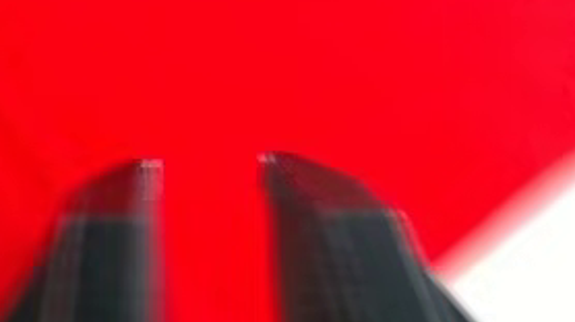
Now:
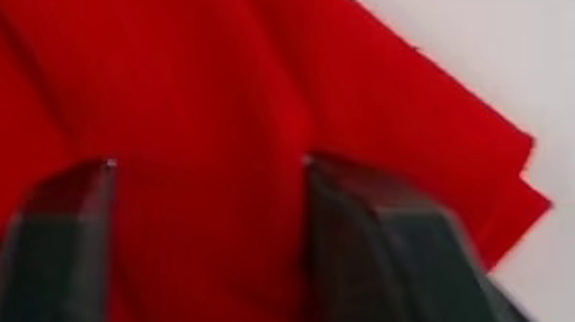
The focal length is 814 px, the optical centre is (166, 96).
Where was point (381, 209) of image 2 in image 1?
on the gripper
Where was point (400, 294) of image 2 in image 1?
on the gripper
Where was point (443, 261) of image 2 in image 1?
on the gripper
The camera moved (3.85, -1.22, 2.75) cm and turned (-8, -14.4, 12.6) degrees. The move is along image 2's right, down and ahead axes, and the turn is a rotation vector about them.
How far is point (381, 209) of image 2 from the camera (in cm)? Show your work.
Match in image 1: it moves with the camera, so can't triangulate
Depth ≈ 7.4 cm
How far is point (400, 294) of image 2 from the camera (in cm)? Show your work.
Match in image 1: it moves with the camera, so can't triangulate
Depth ≈ 6.6 cm
